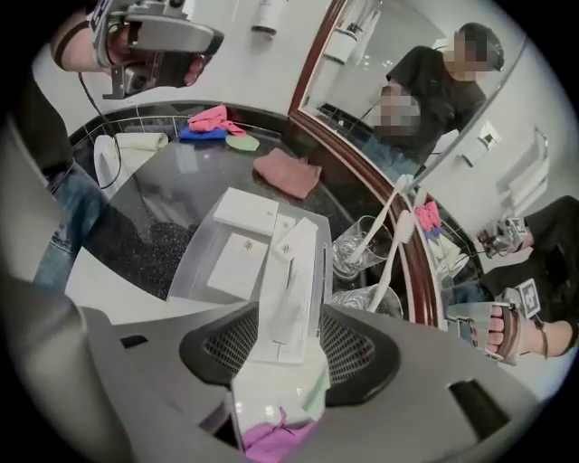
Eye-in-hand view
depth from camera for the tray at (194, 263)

It's 14.2 centimetres away.

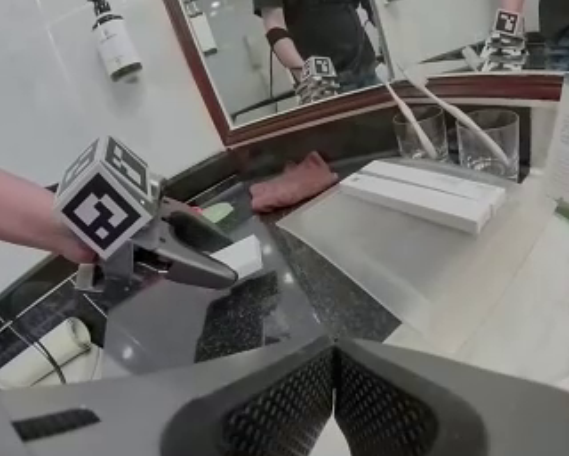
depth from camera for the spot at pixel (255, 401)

It's 6.9 centimetres away.

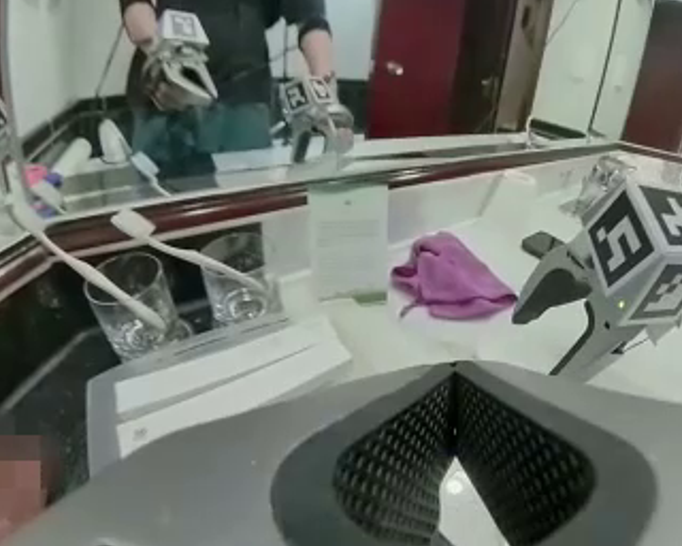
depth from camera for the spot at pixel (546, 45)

It's 110.6 centimetres away.

